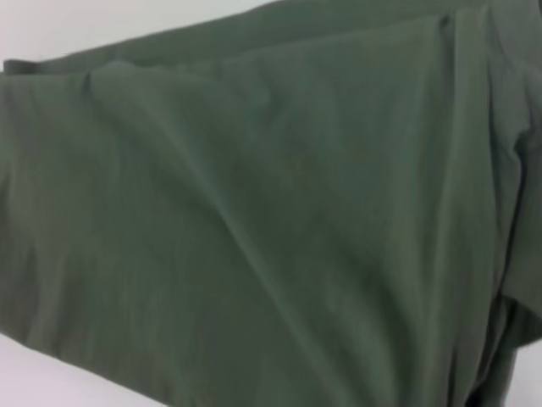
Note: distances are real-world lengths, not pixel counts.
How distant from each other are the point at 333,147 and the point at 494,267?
9.6cm

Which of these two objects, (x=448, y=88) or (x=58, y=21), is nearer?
(x=448, y=88)

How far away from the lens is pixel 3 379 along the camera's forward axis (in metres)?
0.342

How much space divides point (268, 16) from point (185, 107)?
7.5 cm

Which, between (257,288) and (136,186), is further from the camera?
(136,186)

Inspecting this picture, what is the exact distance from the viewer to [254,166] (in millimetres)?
281

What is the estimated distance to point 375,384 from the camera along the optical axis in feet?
0.704

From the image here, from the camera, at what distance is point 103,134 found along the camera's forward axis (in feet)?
1.186

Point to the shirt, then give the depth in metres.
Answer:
(253, 221), 0.271 metres

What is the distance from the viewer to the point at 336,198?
0.820ft

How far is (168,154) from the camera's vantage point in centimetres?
31.9

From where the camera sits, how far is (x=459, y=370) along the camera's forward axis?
204mm

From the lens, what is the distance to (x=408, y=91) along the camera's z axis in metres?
0.248

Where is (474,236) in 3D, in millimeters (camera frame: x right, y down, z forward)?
(81, 13, 210)

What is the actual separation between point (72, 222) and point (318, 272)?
195 mm

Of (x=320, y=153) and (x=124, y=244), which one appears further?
(x=124, y=244)

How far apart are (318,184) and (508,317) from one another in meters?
0.104

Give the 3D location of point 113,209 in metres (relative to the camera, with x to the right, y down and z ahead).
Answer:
(-0.106, 0.003, 0.337)
